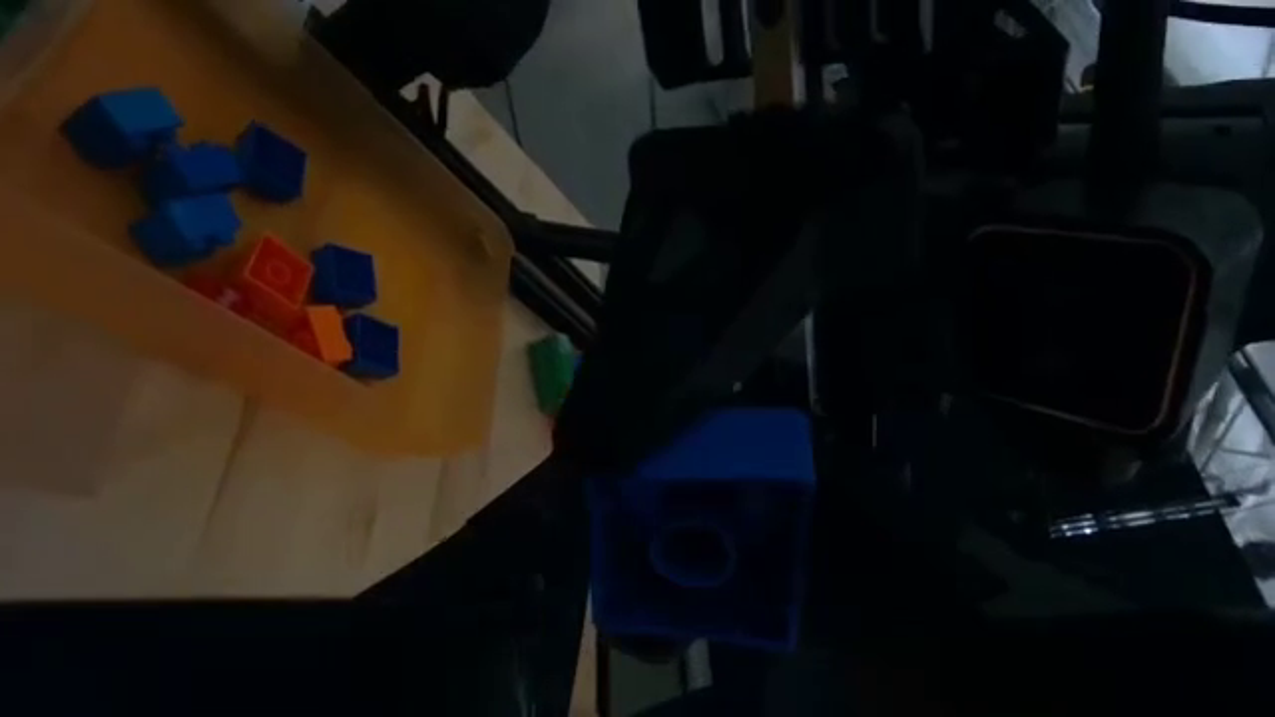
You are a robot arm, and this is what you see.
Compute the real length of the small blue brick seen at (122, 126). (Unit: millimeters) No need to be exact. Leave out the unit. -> 44
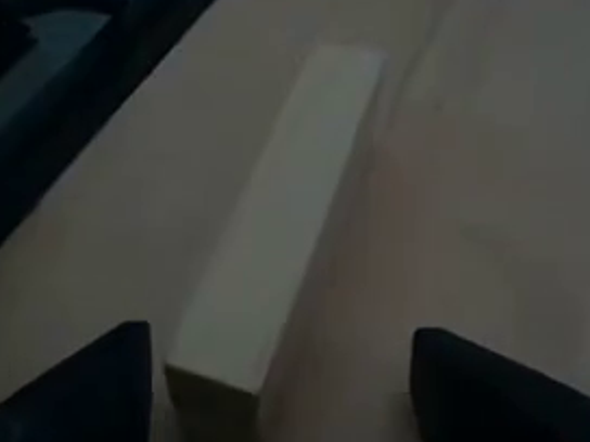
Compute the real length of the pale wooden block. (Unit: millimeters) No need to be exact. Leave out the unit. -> 72
